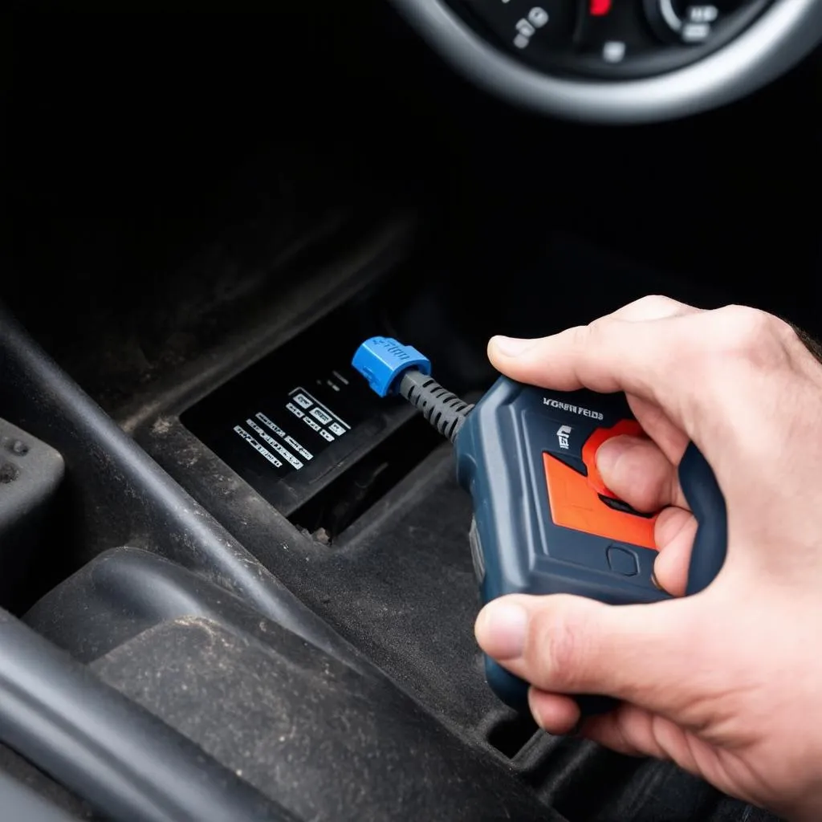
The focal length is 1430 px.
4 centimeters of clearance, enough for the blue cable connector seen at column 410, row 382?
yes
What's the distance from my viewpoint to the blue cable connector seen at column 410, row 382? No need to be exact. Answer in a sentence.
It's 45 centimeters away.
